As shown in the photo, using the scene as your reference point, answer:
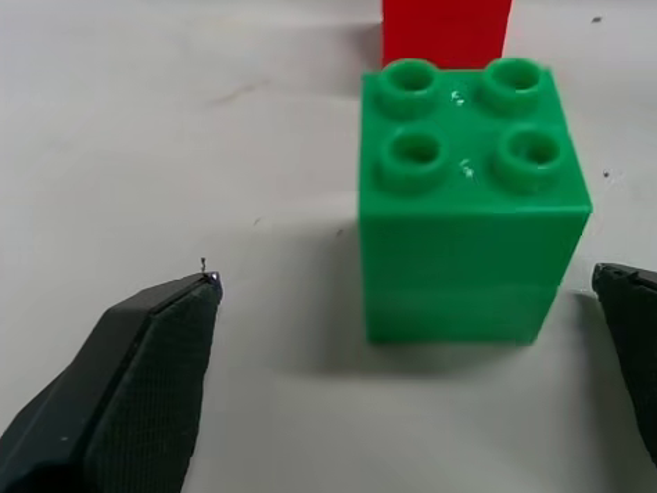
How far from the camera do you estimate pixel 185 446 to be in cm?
8.6

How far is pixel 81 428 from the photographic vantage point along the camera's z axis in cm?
5.8

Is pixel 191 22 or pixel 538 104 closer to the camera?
pixel 538 104

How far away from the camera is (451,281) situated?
87mm

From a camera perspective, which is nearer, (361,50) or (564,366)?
(564,366)

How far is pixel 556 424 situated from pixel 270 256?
6.5cm

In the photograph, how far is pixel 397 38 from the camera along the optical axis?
13.6cm

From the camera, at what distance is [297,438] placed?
94 millimetres

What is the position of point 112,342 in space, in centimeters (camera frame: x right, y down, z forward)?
(-2.7, 1.2, 7.0)

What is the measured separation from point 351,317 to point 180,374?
0.037m

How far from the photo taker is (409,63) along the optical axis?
9.2cm

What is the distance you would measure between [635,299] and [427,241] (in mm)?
35

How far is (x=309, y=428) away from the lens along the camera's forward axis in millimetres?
95

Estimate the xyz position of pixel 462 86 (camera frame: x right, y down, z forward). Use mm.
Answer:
(23, -27, 91)

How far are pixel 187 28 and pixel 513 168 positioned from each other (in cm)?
13.6

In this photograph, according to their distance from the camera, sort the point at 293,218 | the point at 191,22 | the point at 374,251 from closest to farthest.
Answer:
the point at 374,251
the point at 293,218
the point at 191,22

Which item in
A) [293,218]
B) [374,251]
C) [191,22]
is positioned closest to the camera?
[374,251]

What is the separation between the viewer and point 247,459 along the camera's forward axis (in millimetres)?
92

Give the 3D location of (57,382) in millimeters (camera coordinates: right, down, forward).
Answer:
(-32, 16, 65)

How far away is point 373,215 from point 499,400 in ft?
0.143

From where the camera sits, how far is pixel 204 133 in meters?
0.146

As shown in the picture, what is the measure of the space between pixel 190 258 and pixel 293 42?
0.265ft
